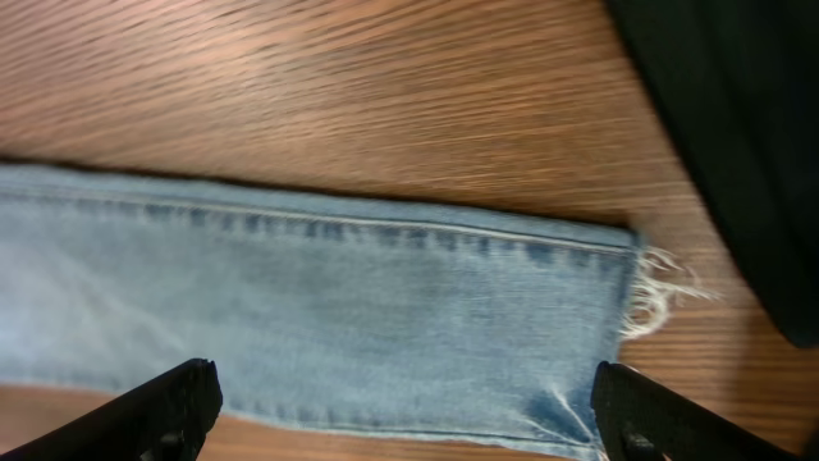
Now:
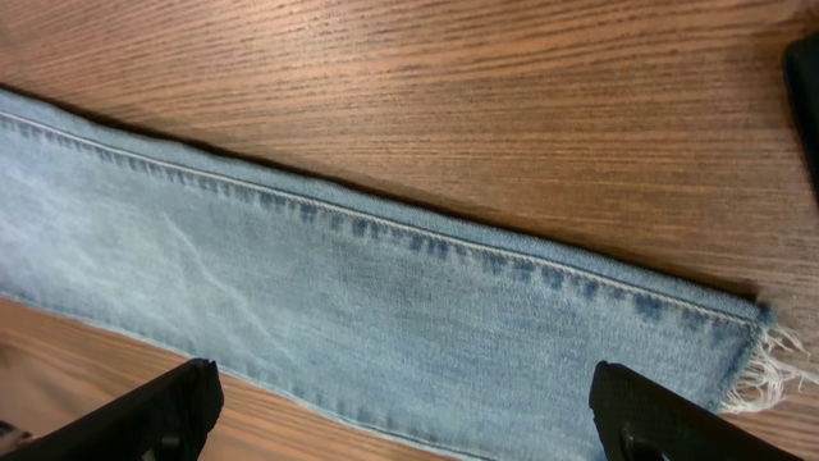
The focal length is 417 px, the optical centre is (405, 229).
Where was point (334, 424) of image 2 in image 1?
[279, 429]
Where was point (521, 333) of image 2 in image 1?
[432, 301]
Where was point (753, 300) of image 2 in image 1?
[625, 227]
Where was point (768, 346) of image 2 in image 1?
[644, 268]
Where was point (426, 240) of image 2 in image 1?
[319, 224]
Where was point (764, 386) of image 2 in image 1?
[652, 307]
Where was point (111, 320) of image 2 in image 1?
[24, 373]
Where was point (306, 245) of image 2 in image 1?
[205, 252]
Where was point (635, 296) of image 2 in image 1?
[524, 244]
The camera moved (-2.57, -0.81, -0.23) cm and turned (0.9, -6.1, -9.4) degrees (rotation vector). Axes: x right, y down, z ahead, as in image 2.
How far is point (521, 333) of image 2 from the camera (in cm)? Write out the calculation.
In image 1: (432, 301)
Lens distortion: small
Without the rotation = (432, 301) rotated by (-0.9, 6.1, 9.4) degrees = (464, 316)
Disparity in x = 464 - 521 = -57 px
Pixels from centre = 464 - 405 = 59 px
Depth = (focal length * move right - pixels from centre * move ahead) / disparity = (417 * (-2.57) - 59 * (-0.23)) / (-57) = (-1071.69 - (-13.57)) / (-57) = -1058.12 / (-57) = 18.6 cm
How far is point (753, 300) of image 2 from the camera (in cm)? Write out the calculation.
In image 1: (625, 227)
Lens distortion: small
Without the rotation = (625, 227) rotated by (-0.9, 6.1, 9.4) degrees = (682, 276)
Disparity in x = 682 - 753 = -71 px
Pixels from centre = 682 - 405 = 277 px
Depth = (focal length * move right - pixels from centre * move ahead) / disparity = (417 * (-2.57) - 277 * (-0.23)) / (-71) = (-1071.69 - (-63.71)) / (-71) = -1007.98 / (-71) = 14.2 cm
